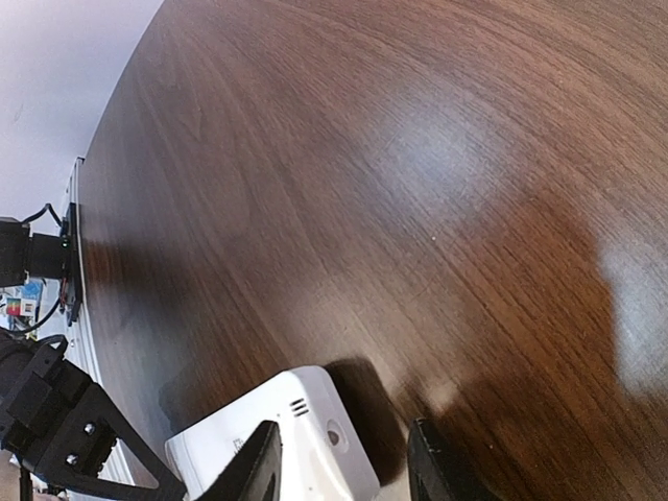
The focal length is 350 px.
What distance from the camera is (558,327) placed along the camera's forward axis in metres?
0.084

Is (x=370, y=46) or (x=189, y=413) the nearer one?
(x=370, y=46)

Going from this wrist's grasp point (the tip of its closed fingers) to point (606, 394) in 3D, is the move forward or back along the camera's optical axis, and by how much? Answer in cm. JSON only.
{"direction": "back", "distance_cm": 2.0}

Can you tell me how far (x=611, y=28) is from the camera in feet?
0.254

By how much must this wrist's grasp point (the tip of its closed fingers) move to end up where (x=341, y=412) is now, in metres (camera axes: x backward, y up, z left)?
(-0.015, 0.001, 0.001)

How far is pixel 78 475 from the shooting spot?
0.121 meters

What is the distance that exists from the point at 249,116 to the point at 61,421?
0.196 m

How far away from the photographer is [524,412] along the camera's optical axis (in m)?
0.086

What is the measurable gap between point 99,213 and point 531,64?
0.424m

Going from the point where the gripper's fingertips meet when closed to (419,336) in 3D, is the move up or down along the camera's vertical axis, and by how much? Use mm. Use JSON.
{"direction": "up", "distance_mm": 26}

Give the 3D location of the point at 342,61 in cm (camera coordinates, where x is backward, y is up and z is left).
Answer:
(-14.6, 8.5, -0.2)

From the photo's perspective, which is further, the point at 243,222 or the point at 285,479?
the point at 243,222

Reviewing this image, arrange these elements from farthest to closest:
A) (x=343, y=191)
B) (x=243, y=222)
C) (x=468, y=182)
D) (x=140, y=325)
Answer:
1. (x=140, y=325)
2. (x=243, y=222)
3. (x=343, y=191)
4. (x=468, y=182)

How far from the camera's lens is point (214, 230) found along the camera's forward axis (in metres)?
0.185

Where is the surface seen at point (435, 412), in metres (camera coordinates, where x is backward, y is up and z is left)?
(-0.102, -0.052, -0.031)

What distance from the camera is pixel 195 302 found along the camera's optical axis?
0.617ft

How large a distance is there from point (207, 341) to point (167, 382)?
0.061 m

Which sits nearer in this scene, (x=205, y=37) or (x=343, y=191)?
(x=343, y=191)

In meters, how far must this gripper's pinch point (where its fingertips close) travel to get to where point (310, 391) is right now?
0.018

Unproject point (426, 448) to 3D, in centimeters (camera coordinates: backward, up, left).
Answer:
(-7.6, -4.9, -2.2)

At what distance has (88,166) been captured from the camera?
437 millimetres

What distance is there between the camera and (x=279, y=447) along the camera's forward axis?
0.093 meters

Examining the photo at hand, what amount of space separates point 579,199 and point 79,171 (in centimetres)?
65.1

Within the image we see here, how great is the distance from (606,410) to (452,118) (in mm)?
104

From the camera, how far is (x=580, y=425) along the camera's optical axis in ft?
0.246

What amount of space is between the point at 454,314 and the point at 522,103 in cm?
7.1

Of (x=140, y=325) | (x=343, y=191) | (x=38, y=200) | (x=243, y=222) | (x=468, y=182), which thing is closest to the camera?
(x=468, y=182)
